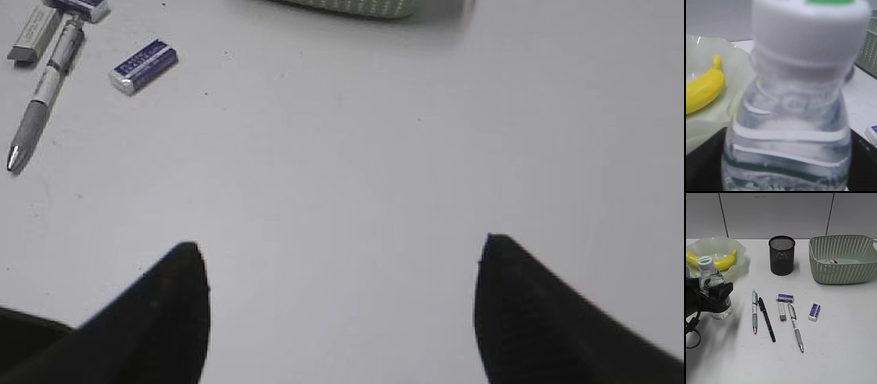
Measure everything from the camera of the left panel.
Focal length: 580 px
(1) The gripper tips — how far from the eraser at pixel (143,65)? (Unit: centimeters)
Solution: 35.5 centimeters
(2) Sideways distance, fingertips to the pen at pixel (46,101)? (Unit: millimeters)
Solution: 202 millimeters left
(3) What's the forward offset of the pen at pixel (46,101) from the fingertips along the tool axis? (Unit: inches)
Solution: 11.6 inches
